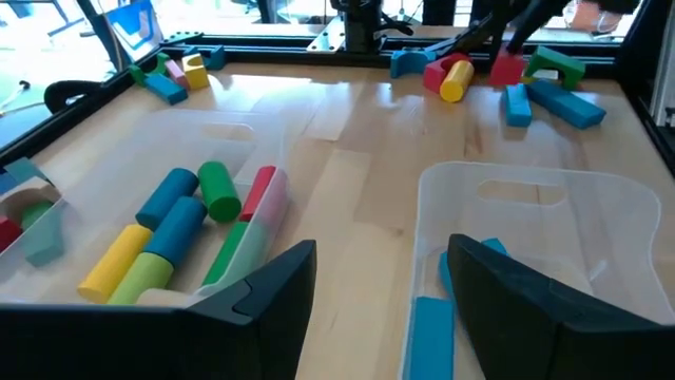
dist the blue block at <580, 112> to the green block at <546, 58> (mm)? 94 millimeters
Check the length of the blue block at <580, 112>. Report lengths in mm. 92 millimeters
